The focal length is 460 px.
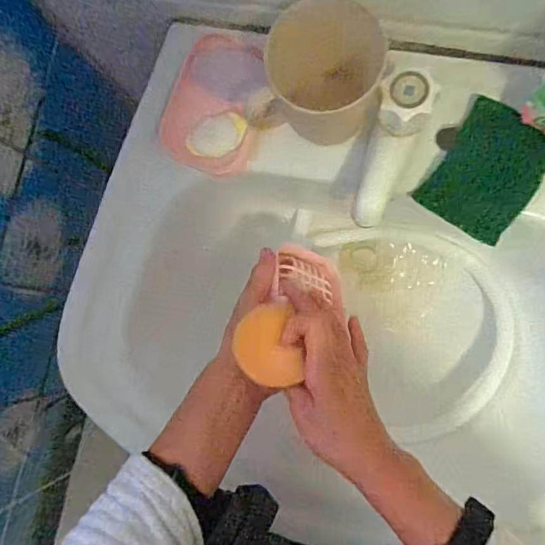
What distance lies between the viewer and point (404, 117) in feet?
1.18

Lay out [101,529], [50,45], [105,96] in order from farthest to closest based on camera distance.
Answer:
[105,96], [50,45], [101,529]

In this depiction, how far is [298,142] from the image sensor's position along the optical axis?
456mm

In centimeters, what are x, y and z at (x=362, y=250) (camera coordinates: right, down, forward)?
(11.2, -2.7, 57.1)

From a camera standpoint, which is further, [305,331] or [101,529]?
[305,331]

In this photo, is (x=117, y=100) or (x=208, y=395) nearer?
(x=208, y=395)

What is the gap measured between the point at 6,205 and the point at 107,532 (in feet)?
1.23

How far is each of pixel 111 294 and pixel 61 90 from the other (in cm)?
27.0

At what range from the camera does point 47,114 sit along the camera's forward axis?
21.42 inches

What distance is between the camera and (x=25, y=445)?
0.64 m

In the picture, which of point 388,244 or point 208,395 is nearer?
point 208,395

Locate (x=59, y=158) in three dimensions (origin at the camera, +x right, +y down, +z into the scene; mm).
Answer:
(-267, -143, 579)

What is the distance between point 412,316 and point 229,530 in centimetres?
32.4

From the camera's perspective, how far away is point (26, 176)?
1.745ft

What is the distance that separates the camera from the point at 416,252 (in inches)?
21.78

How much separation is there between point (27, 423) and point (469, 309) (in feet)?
1.93

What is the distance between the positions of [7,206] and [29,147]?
73mm

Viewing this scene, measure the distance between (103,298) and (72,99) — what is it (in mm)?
275

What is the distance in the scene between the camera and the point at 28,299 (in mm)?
583

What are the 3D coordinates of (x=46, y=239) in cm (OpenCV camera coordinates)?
(-28.9, -4.3, 59.1)

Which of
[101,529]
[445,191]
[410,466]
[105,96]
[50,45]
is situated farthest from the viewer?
[105,96]

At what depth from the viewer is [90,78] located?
59.1cm

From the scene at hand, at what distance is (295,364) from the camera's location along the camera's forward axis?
38.0 cm
